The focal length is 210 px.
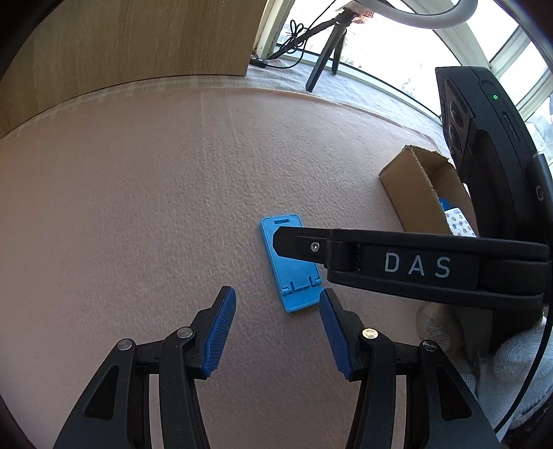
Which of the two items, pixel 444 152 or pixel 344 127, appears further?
pixel 444 152

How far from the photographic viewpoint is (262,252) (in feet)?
0.54

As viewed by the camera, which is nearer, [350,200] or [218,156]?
[218,156]

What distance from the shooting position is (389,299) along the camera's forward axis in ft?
0.61

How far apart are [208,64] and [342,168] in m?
0.25

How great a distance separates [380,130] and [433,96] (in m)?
0.61

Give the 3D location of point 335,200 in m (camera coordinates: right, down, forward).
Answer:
(0.060, -0.036, 0.212)

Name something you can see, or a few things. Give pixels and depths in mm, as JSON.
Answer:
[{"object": "blue folding phone stand", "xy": [294, 273], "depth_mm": 159}, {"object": "pink foam mat", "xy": [156, 207], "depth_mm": 149}]

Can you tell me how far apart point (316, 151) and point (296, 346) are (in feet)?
0.68

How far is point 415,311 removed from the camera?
0.19 m

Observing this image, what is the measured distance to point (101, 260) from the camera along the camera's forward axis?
118 mm

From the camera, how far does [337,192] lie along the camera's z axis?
21.7 cm

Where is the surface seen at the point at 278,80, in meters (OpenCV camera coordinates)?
(0.001, -0.263, 0.292)

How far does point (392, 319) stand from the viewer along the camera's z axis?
7.01 inches

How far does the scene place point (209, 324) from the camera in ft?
0.27

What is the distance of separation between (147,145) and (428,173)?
41.1cm

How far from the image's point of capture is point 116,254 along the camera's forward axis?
125 mm

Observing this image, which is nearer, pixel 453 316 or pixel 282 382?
pixel 453 316
